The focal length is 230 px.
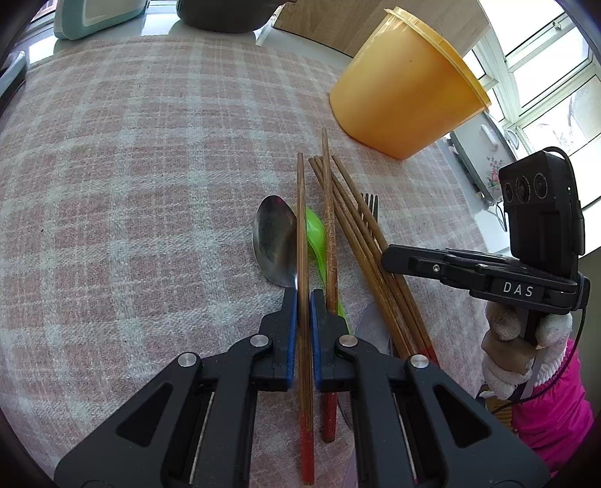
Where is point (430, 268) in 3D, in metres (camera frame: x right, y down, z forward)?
(0.082, 0.020, 0.131)

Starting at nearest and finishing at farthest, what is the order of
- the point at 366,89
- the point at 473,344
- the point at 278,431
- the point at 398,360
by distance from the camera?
the point at 398,360, the point at 278,431, the point at 366,89, the point at 473,344

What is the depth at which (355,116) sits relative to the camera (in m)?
0.204

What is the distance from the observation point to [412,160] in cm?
28.8

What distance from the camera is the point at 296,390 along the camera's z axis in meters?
0.108

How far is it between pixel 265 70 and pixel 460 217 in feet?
1.148

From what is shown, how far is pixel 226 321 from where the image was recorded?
10.6 centimetres

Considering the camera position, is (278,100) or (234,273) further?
(278,100)

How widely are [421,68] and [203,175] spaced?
0.188 meters

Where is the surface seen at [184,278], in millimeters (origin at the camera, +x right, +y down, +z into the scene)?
(-58, 21, 104)

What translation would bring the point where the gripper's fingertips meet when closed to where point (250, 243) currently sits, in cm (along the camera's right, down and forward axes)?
(-2.9, -3.1, -0.2)

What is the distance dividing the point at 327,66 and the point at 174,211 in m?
0.331

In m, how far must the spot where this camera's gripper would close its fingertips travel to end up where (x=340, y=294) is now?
0.029

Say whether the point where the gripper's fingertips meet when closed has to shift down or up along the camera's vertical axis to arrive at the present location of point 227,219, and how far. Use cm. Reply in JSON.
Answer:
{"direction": "up", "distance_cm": 4.5}

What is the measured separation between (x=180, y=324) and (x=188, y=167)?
0.296ft

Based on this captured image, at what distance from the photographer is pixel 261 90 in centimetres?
18.6

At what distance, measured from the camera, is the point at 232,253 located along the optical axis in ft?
0.398

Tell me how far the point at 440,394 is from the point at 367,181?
18.9cm

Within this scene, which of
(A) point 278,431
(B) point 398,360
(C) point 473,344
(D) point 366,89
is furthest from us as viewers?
(C) point 473,344

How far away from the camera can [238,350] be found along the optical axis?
6.9 cm

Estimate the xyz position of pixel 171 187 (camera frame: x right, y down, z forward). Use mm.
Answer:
(-74, -28, 116)

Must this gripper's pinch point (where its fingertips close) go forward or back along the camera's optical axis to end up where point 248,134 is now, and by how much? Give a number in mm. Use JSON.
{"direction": "forward", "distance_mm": 28}

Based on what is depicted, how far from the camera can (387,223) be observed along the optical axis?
198 millimetres

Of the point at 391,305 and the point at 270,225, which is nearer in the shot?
the point at 270,225

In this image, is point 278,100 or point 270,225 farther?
point 278,100

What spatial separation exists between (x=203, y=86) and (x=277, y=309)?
0.609ft

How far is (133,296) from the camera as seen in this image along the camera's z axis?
0.087 m
